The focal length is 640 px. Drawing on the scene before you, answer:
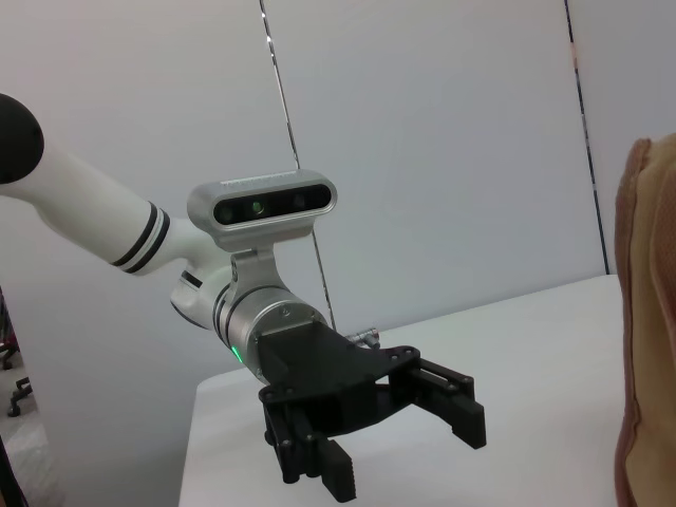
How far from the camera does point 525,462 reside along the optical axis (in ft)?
1.524

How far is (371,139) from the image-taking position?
2.773ft

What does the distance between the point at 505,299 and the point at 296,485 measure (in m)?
0.494

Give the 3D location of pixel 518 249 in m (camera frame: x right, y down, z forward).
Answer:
(0.242, -0.007, 0.896)

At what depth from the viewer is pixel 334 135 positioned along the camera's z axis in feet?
2.743

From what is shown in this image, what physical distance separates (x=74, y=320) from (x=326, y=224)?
0.343 m

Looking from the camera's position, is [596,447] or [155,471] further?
[155,471]

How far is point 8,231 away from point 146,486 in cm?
37.2

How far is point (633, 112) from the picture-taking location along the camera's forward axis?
31.33 inches

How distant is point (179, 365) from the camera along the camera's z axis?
84.2 centimetres

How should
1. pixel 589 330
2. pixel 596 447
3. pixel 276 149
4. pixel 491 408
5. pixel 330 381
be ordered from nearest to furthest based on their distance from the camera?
pixel 330 381 < pixel 596 447 < pixel 491 408 < pixel 589 330 < pixel 276 149

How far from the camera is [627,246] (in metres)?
0.321

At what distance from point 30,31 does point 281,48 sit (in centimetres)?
29.6

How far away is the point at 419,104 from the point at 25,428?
89.40 inches

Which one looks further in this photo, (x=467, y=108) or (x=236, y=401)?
(x=467, y=108)

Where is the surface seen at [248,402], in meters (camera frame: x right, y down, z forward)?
(-0.106, 0.162, 0.701)

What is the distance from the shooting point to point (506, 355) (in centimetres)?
68.0

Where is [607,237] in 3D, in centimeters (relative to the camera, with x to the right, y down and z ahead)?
(37.0, -2.5, 90.7)

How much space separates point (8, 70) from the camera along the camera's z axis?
2.504 feet

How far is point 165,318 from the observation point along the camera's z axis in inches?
32.77

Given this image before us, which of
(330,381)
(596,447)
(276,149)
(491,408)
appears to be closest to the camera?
(330,381)

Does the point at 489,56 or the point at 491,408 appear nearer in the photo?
the point at 491,408

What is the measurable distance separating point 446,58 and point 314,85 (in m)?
0.180
